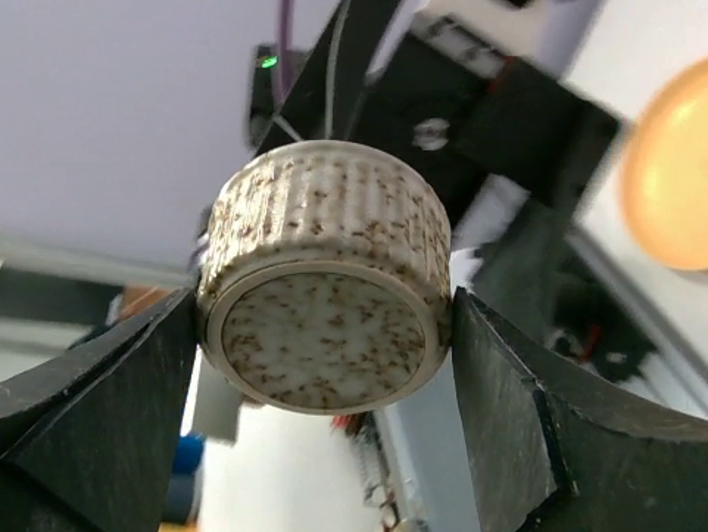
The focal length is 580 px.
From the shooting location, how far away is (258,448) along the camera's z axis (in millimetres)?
2702

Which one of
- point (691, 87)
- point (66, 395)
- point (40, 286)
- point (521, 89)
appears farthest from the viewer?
point (40, 286)

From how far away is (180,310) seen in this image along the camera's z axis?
0.129 m

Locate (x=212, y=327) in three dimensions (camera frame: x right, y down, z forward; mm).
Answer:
(-35, 15, 143)

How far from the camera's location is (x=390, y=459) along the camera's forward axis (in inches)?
41.58

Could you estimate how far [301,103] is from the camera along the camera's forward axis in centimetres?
23.8

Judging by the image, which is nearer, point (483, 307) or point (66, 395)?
point (66, 395)

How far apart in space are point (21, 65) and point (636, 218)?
0.728 meters

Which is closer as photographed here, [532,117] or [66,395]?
[66,395]

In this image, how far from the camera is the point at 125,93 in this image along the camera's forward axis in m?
0.721

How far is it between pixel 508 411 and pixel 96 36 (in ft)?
2.424

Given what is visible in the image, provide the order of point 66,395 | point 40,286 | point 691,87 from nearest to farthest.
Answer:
1. point 66,395
2. point 691,87
3. point 40,286

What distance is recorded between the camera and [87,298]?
0.933m

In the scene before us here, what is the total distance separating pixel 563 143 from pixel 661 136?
388mm

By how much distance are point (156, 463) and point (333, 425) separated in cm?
287.7

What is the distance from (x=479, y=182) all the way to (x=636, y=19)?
1.714ft

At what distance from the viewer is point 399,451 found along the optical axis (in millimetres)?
1029

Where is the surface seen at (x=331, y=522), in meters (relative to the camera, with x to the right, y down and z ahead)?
(-0.094, 1.071, 2.484)

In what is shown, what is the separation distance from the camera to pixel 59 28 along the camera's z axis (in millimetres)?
666

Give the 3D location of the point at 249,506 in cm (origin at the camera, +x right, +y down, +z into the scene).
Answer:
(-43.7, 99.8, 246.1)

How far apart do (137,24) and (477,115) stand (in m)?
0.575

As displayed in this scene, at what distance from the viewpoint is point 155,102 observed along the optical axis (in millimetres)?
733

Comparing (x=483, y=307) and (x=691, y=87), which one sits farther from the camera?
(x=691, y=87)
